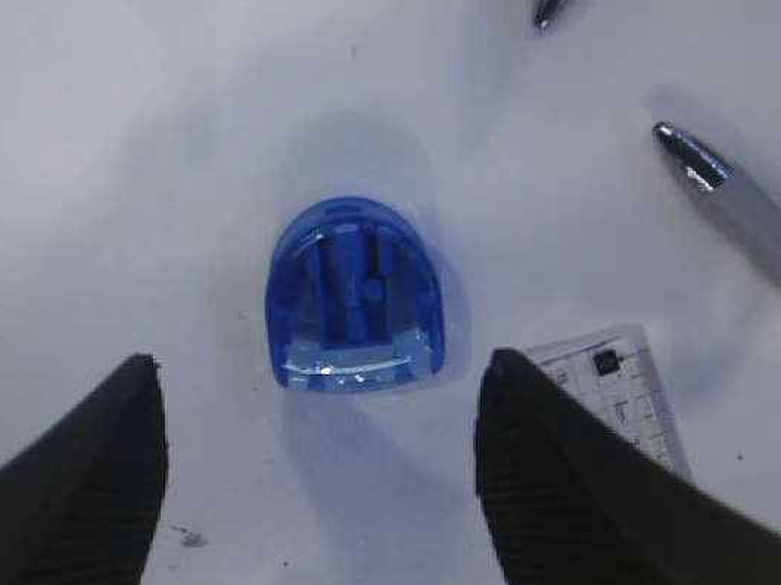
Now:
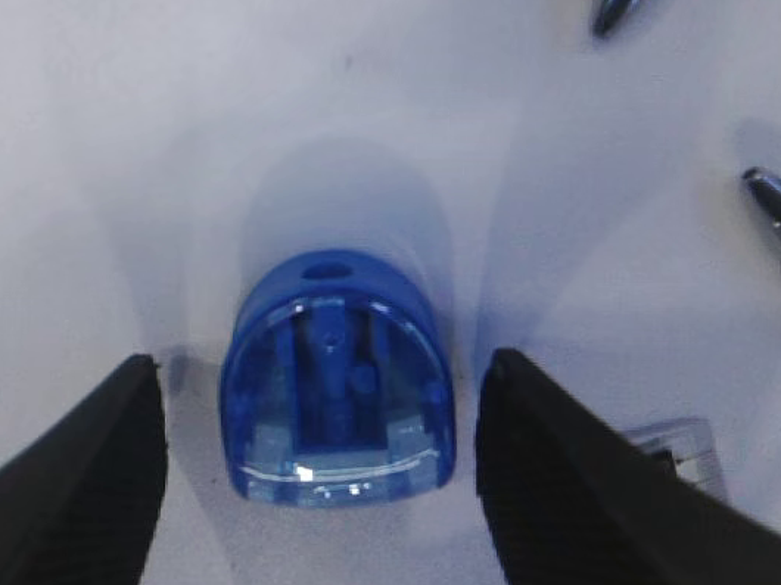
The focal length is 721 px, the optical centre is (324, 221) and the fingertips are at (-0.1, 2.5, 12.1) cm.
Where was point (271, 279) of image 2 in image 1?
[300, 219]
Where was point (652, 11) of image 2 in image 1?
[577, 8]
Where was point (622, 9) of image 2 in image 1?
[554, 6]
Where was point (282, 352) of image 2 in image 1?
[311, 269]
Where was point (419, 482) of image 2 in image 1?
[418, 371]
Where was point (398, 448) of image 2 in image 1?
[401, 348]
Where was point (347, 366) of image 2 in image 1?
[360, 279]
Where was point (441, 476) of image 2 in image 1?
[434, 368]
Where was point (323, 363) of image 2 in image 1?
[342, 277]
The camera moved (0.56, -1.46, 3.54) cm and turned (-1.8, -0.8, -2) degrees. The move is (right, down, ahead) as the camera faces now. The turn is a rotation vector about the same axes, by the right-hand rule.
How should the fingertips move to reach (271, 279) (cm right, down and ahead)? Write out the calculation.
In image 1: (300, 219)
Lens distortion: small
Without the rotation = (300, 219) rotated by (1.8, 0.8, 2) degrees = (311, 196)
Disparity in y = 196 - 279 = -83 px
Pixels from centre = 196 - 221 = -25 px
Depth = (focal length × move down - pixels from centre × move ahead) / disparity = (721 × (-1.46) - (-25) × 3.54) / (-83) = (-1052.66 - (-88.5)) / (-83) = -964.16 / (-83) = 11.6 cm
Right of the camera = (x - centre x) × depth / focal length = (271 - 324) × 11.6 / 721 = -0.9 cm
Down from the camera = (y - centre y) × depth / focal length = (279 - 221) × 11.6 / 721 = 0.9 cm
Offset = (right, down, depth) - fingertips = (-0.9, 0.9, 11.6) - (-0.1, 2.5, 12.1) = (-0.8, -1.6, -0.5) cm
Between the fingers? maybe
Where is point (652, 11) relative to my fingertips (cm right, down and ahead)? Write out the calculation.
In image 1: (577, 8)
Lens distortion: small
Without the rotation = (577, 8) rotated by (1.8, 0.8, 2) degrees = (599, -9)
Disparity in x = 599 - 652 = -53 px
Pixels from centre = 599 - 324 = 275 px
Depth = (focal length × move right - pixels from centre × move ahead) / disparity = (721 × 0.56 - 275 × 3.54) / (-53) = (403.76 - 973.5) / (-53) = -569.74 / (-53) = 10.7 cm
Right of the camera = (x - centre x) × depth / focal length = (652 - 324) × 10.7 / 721 = 4.9 cm
Down from the camera = (y - centre y) × depth / focal length = (11 - 221) × 10.7 / 721 = -3.1 cm
Offset = (right, down, depth) - fingertips = (4.9, -3.1, 10.7) - (-0.1, 2.5, 12.1) = (5.0, -5.6, -1.4) cm
Between the fingers? no
